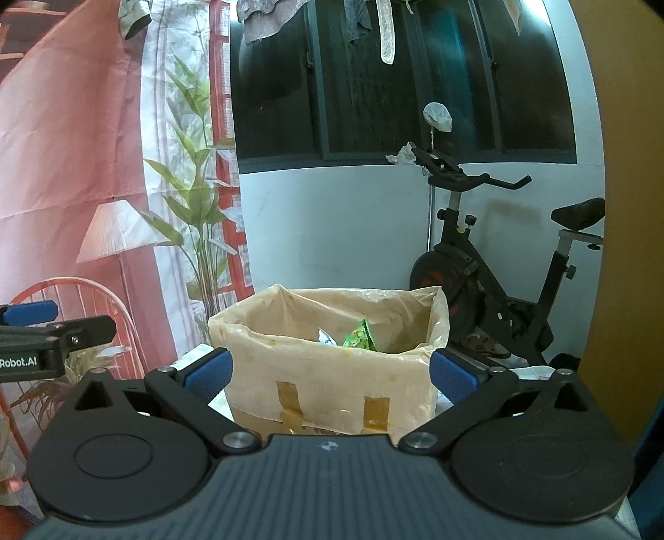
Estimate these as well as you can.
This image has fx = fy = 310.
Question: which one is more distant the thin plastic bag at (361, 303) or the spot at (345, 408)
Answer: The thin plastic bag at (361, 303).

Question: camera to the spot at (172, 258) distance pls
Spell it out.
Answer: Seventy-five centimetres.

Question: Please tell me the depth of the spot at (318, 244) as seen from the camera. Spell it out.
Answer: One hundred forty-seven centimetres.

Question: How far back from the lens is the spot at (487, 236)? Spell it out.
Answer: One hundred forty-six centimetres.

